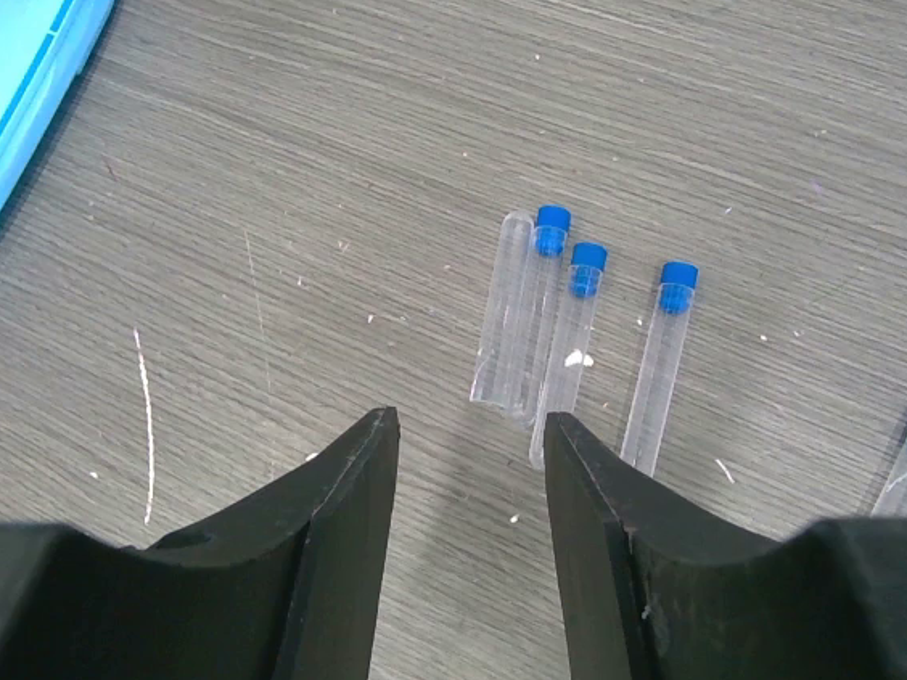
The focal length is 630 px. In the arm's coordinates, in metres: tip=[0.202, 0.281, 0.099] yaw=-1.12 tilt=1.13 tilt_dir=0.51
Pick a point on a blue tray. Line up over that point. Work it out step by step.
Blue tray: at (42, 8)
Where the gripper would land: (506, 456)
Gap right in the image ~ -0.213 m
Gap up in the image ~ 0.207 m
Image right, in the arm's axes = (cos(yaw), sin(yaw)) = (cos(-1.12), sin(-1.12)) = (0.436, -0.900)
Image up, in the arm's axes = (-sin(yaw), cos(yaw)) = (0.900, 0.436)
Move = gap right * image right + gap up * image up = -0.213 * (0.436, -0.900) + 0.207 * (0.900, 0.436) = (0.093, 0.282) m
Target = tip + move = (0.202, 0.281) + (0.093, 0.282) = (0.295, 0.563) m
Length of the move = sqrt(0.093**2 + 0.282**2) = 0.297 m
Lined up to begin with (within 0.02 m)? 0.297 >= 0.02, so no
